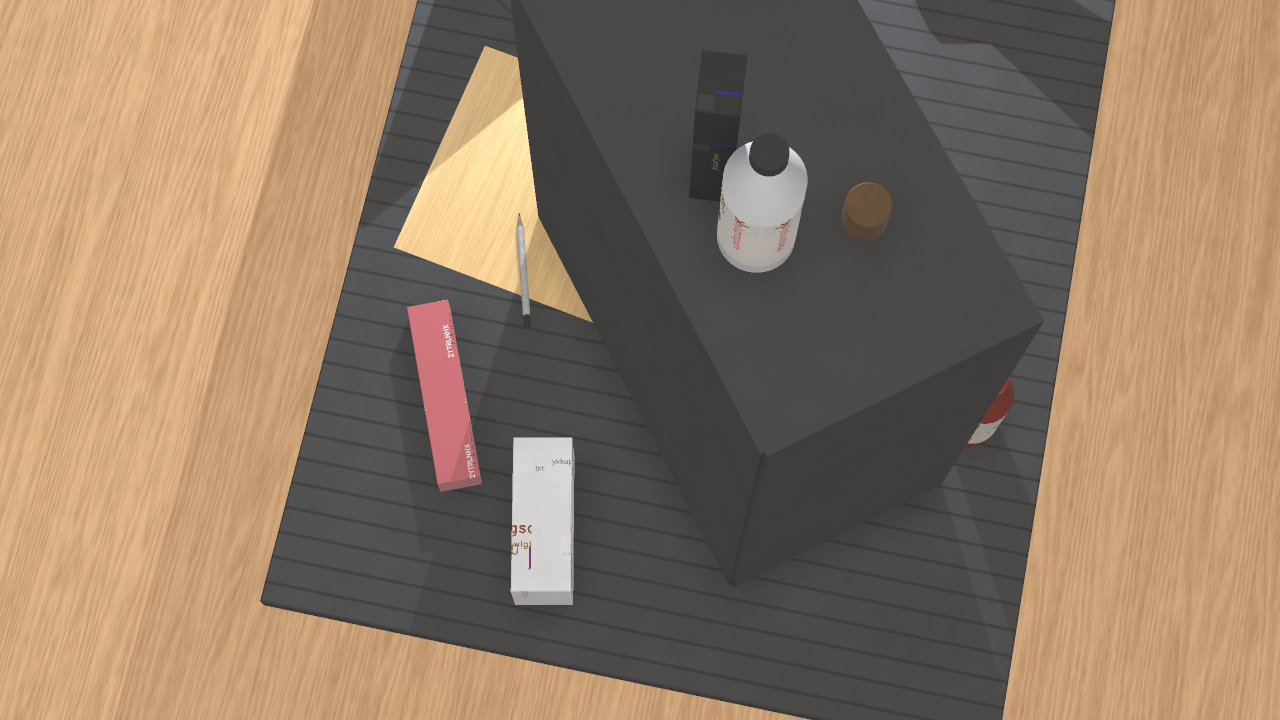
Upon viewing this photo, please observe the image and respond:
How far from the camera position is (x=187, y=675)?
3.003 meters

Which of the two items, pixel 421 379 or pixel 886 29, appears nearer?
pixel 421 379

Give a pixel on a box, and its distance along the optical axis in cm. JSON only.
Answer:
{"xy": [716, 121], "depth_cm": 158.5}

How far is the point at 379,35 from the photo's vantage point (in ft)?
10.788

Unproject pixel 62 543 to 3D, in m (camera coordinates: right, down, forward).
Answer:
(-0.849, 0.270, 3.057)

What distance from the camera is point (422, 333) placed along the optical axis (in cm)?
230.6

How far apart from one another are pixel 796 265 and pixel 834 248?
3.5cm

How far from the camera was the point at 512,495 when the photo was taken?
7.231ft

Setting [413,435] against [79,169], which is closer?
[413,435]

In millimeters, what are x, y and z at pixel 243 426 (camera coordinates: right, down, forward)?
(-593, 99, 3108)

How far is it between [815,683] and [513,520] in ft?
1.215

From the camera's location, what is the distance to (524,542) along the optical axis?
2.189 metres

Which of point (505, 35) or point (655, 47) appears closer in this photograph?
point (655, 47)

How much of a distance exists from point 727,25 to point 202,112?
164.6cm

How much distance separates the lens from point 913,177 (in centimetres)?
175.5

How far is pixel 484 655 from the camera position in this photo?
9.882ft

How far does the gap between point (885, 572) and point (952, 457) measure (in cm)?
18.1

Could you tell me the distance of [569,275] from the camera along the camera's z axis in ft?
7.733
